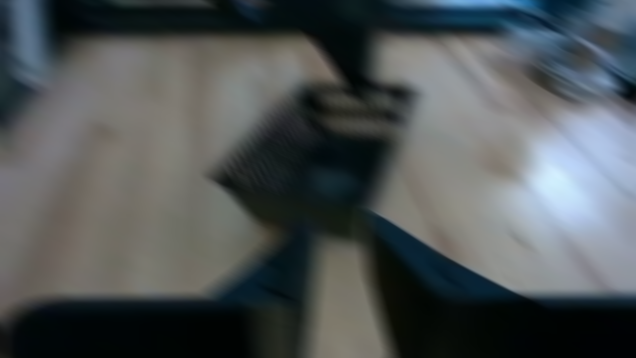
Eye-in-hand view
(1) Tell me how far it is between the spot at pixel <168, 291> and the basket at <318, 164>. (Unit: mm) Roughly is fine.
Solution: 162 millimeters
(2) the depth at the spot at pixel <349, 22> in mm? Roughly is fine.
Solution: 200 millimeters
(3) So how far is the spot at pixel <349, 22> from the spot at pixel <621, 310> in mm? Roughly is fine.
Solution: 200 millimeters
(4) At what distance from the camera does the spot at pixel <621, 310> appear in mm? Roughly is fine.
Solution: 35 millimeters
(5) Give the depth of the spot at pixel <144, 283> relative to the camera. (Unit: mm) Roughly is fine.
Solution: 223 millimeters
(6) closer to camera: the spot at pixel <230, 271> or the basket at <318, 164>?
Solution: the spot at pixel <230, 271>
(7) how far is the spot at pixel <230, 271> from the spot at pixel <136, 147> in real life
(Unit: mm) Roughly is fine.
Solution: 165 millimeters
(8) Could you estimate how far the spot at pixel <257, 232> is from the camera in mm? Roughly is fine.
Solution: 256 millimeters
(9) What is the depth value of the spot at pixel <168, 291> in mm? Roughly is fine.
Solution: 220 millimeters
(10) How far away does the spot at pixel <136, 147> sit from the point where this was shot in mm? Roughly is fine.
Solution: 309 millimeters
